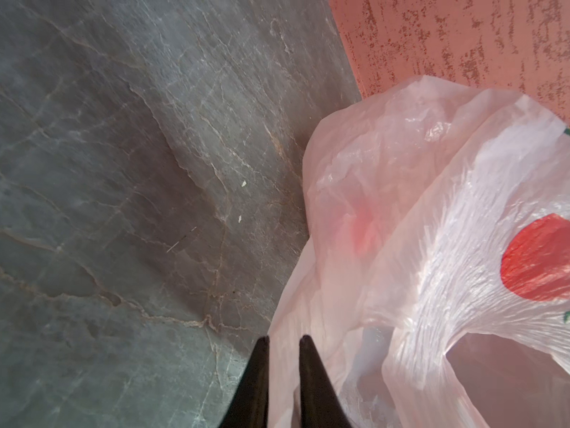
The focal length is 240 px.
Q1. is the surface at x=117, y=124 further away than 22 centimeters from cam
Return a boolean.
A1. false

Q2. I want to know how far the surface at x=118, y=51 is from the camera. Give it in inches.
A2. 5.7 inches

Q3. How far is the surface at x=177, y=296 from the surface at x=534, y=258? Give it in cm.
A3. 20.9 centimeters

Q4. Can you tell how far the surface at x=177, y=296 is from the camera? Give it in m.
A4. 0.151 meters

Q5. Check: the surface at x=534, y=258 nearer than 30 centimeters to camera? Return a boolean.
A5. true

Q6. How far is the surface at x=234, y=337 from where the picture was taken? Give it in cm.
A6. 17.7 centimeters

